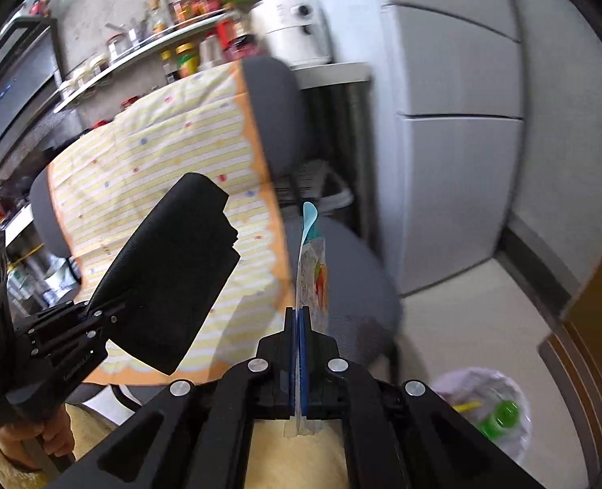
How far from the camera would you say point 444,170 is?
543 mm.
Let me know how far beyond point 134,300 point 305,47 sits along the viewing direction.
402 mm.
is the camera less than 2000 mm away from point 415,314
Yes.
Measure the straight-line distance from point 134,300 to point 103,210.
448 mm.
